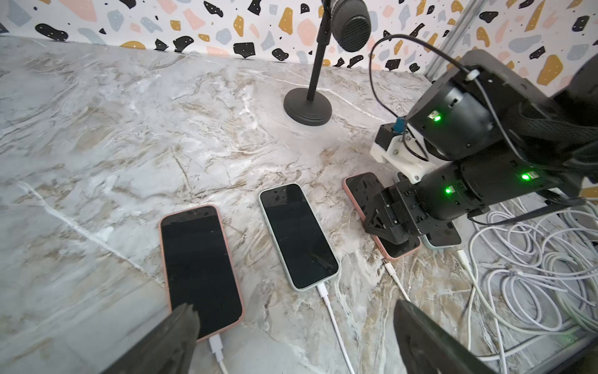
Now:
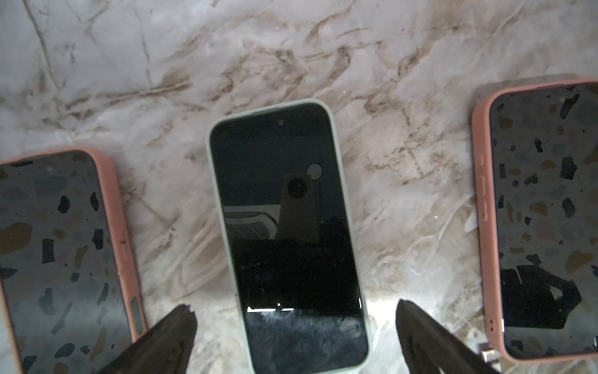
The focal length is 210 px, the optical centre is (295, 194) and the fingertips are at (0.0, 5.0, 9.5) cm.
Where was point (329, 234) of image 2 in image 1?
[310, 225]
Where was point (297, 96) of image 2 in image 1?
[286, 184]
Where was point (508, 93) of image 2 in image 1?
[350, 177]
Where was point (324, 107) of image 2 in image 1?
[298, 185]
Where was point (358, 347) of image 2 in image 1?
[333, 266]
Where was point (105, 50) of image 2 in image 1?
[211, 176]
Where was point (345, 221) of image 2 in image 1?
[314, 218]
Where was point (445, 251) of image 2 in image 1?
[352, 227]
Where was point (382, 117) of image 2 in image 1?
[316, 188]
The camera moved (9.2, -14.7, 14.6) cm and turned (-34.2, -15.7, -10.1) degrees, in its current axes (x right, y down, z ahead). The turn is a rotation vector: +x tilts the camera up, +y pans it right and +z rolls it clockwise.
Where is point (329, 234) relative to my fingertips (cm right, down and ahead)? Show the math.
Match in image 1: (310, 225)
Lens distortion: small
With the camera's turn undone = (310, 225) rotated by (34.2, 15.7, 10.1) degrees = (382, 99)
Disparity in y = 99 − 234 = -135 px
Pixels from centre = 99 − 194 = -95 px
Depth = (focal length × move down − pixels from centre × move ahead) ÷ disparity = (210 × (-14.7) − (-95) × 14.6) ÷ (-135) = (-3087 − (-1387)) ÷ (-135) = -1700 ÷ (-135) = 12.6 cm
Right of the camera = (x − centre x) × depth ÷ focal length = (329 − 295) × 12.6 ÷ 210 = 2.0 cm
Down from the camera = (y − centre y) × depth ÷ focal length = (234 − 194) × 12.6 ÷ 210 = 2.4 cm
Offset = (right, down, depth) − fingertips = (2.0, 2.4, 12.6) − (0.0, 5.0, 9.5) = (2.0, -2.6, 3.1) cm
If I closed now, would that point be between the fingertips? no
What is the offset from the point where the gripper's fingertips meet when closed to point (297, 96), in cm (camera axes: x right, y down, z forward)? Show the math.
Match in image 1: (286, 184)
Lens distortion: small
With the camera's turn undone = (286, 184) rotated by (34.2, 15.7, 10.1) degrees = (368, 37)
Disparity in x = 368 − 297 = 71 px
Pixels from centre = 368 − 295 = 73 px
Depth = (focal length × move right − pixels from centre × move ahead) ÷ disparity = (210 × 9.2 − 73 × 14.6) ÷ 71 = (1932 − 1065.8) ÷ 71 = 866.2 ÷ 71 = 12.2 cm
Right of the camera ≈ 0.1 cm
Down from the camera ≈ -5.3 cm
Offset = (right, down, depth) − fingertips = (0.1, -5.3, 12.2) − (0.0, 5.0, 9.5) = (0.1, -10.3, 2.7) cm
If I closed now, would that point be between the fingertips? no
